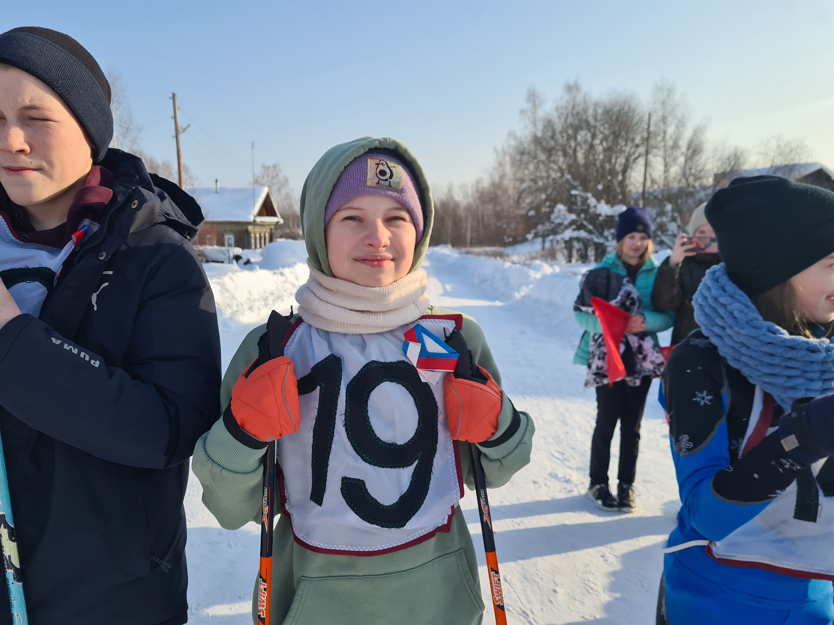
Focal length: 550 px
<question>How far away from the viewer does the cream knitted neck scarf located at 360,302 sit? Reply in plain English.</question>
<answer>I'd estimate 88.4 cm.</answer>
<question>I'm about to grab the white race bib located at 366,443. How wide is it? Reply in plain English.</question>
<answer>Around 26.9 cm, I'd say.</answer>
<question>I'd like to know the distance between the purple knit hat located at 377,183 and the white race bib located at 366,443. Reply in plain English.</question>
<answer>Approximately 41.6 cm.</answer>
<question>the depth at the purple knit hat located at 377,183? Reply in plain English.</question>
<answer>Maybe 90.5 cm.</answer>
